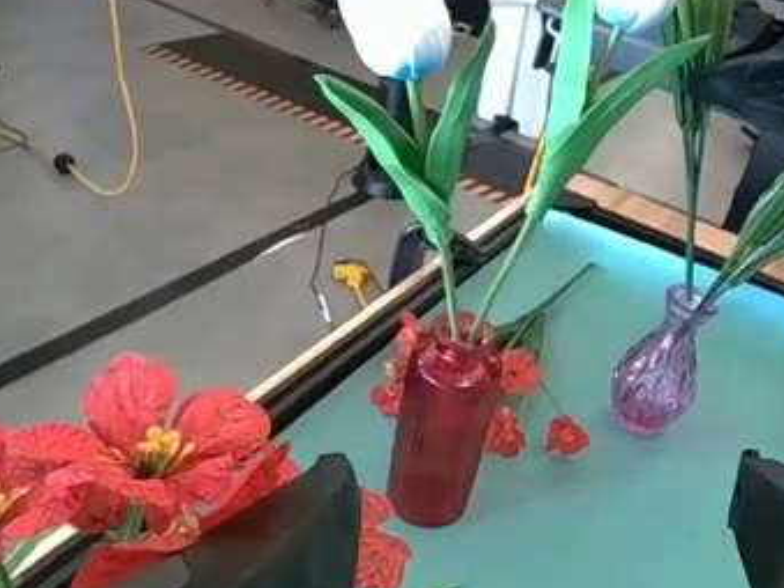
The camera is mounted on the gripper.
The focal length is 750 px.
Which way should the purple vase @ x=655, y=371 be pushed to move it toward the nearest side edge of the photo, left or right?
right
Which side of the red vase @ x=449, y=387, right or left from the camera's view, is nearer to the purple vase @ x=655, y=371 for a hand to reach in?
right
